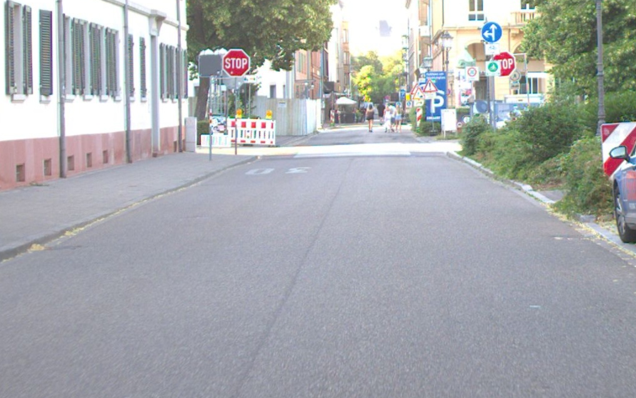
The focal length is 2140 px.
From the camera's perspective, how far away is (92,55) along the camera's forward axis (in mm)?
45858

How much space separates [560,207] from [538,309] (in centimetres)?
1464

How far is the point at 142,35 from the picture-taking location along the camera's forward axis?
54.6 metres

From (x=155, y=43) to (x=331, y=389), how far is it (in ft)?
153

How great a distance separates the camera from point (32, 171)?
37861 mm

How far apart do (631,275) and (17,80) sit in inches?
788

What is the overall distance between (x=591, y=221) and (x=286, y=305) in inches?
438

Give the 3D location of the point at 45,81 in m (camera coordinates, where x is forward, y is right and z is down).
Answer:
(39.53, -4.99, -2.15)

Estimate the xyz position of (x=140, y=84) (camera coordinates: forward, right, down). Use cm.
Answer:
(5427, -448, -286)

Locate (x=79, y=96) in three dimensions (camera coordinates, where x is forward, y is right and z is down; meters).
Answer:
(43.66, -4.84, -2.07)

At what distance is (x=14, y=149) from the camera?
3636 cm

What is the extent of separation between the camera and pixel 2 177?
3614cm

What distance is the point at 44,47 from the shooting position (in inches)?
1557

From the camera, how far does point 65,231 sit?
25.9m

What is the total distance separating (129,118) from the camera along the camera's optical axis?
51.8m

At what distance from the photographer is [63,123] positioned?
4167 cm
